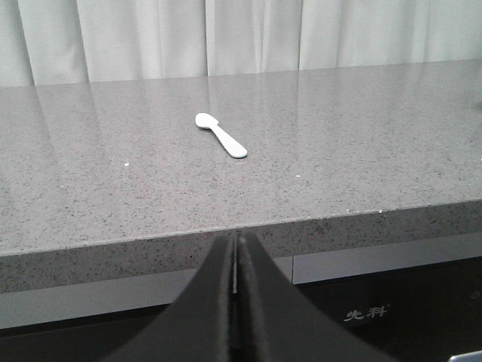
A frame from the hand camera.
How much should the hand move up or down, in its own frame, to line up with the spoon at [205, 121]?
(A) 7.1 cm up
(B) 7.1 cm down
B
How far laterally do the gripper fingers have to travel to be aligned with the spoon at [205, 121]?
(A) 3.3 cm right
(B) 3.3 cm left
B
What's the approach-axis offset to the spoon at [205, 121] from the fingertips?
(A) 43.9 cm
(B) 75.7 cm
A
